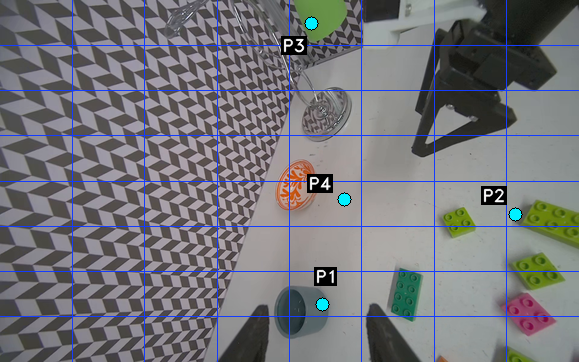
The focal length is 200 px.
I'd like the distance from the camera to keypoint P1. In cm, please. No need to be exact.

37 cm.

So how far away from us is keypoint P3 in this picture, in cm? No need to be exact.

37 cm.

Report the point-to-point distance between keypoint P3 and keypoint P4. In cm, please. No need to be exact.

32 cm.

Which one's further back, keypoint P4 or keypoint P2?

Keypoint P4.

